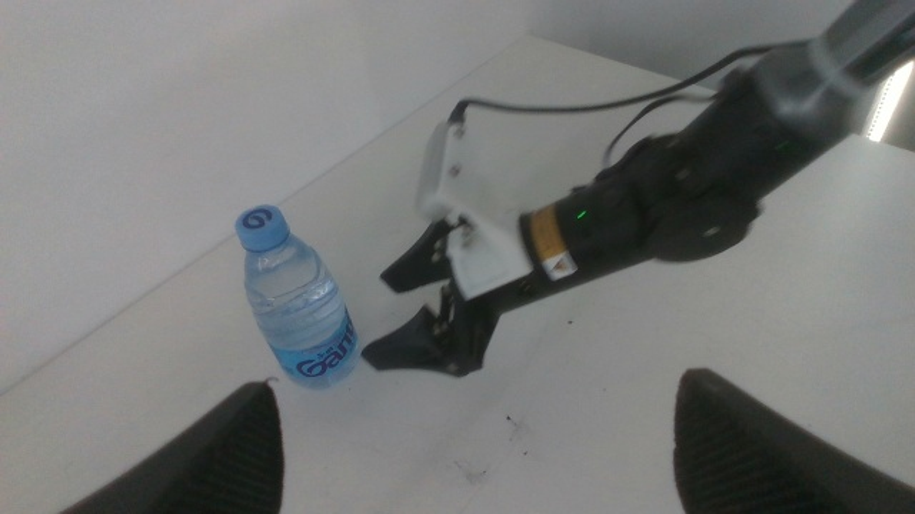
**Question:** How far does the hand have to reach forward to get level with the bottle? I need it in millimetres. No need to be exact.
**Answer:** 301 mm

**Question:** State the lateral offset of the bottle with respect to the gripper tips. I need it in millimetres. No need to be exact.
**Answer:** left by 117 mm

